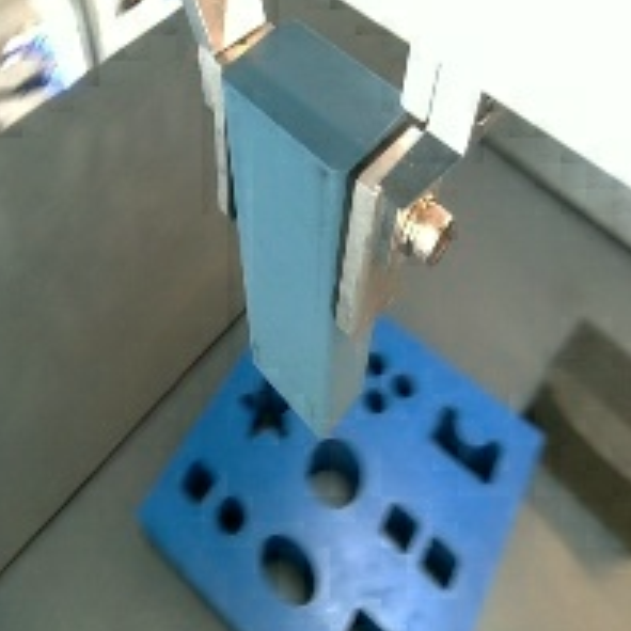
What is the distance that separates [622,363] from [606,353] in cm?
1.4

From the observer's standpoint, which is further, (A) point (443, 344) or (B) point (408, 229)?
(A) point (443, 344)

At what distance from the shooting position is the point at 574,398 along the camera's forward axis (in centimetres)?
48.6

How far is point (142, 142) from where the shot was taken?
0.426 metres

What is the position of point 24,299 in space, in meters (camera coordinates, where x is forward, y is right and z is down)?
(0.374, -0.229, -0.010)

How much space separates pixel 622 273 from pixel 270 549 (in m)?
0.435

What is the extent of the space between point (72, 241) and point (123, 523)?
18.0 cm

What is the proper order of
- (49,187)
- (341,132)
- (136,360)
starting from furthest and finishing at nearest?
(136,360) > (49,187) > (341,132)

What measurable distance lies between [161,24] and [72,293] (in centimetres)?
19.2

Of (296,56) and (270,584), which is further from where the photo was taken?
(270,584)

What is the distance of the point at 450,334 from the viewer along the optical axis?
0.509m

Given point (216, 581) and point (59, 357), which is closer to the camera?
point (216, 581)

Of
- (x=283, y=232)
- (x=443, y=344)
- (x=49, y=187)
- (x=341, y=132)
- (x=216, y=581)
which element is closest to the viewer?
(x=341, y=132)

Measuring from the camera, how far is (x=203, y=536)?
354mm

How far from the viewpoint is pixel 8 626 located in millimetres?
358

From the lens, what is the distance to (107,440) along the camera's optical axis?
41.8 cm

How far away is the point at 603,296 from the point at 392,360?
0.859ft

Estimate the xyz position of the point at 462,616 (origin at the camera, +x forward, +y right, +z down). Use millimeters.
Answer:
(347, 101, 156)

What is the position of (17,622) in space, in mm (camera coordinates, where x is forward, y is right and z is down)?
(359, -231, 179)

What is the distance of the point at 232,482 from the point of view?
1.227ft

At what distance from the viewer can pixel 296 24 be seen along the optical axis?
13.6 centimetres

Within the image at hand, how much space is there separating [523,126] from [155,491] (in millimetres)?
546

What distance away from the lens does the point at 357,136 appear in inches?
4.54
